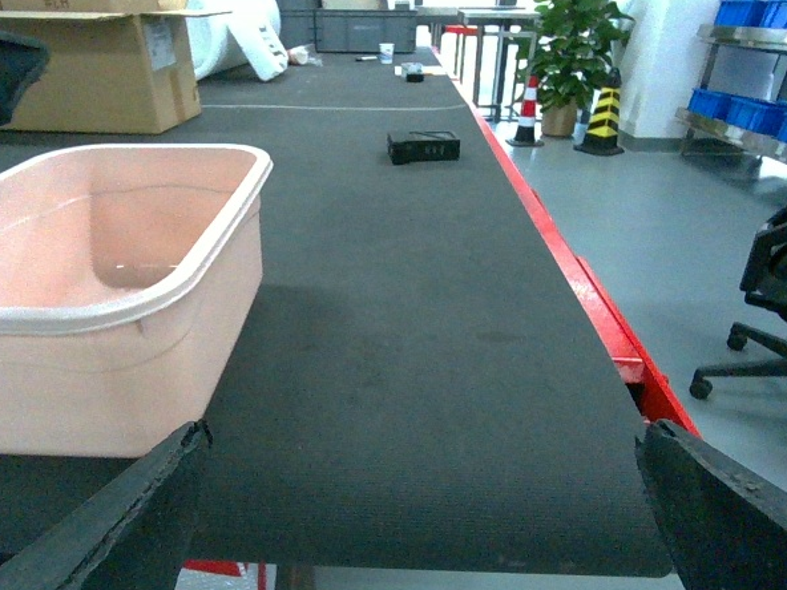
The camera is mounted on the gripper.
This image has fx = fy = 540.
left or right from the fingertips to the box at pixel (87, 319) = left
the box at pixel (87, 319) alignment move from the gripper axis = 15.9 cm left, then 6.8 cm down
